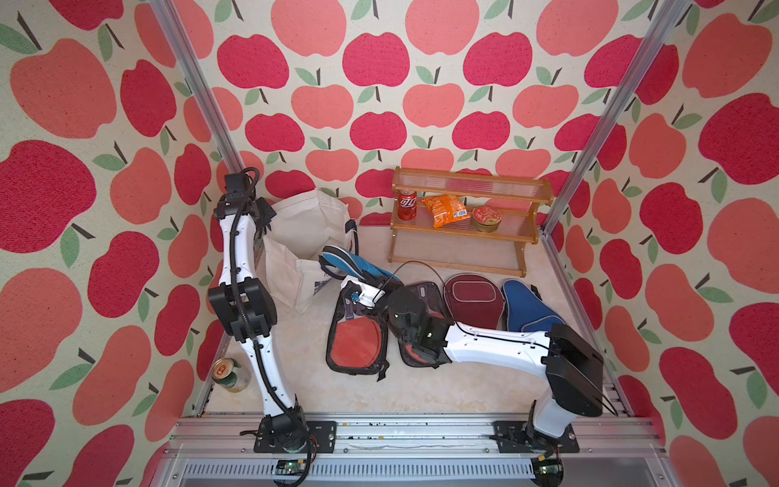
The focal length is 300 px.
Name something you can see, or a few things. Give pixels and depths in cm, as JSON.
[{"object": "wooden two-tier shelf", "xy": [453, 204], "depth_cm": 101.4}, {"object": "orange snack bag", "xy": [444, 210], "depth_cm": 100.5}, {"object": "red cola can", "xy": [407, 199], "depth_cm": 96.4}]
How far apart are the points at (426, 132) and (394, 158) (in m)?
0.139
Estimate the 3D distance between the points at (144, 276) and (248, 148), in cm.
52.8
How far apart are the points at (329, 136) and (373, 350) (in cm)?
69.3
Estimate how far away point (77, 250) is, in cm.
52.3
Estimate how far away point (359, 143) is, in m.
1.000
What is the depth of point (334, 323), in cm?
93.9
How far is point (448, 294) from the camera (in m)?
0.995
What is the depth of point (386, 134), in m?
0.978
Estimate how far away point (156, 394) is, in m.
0.708
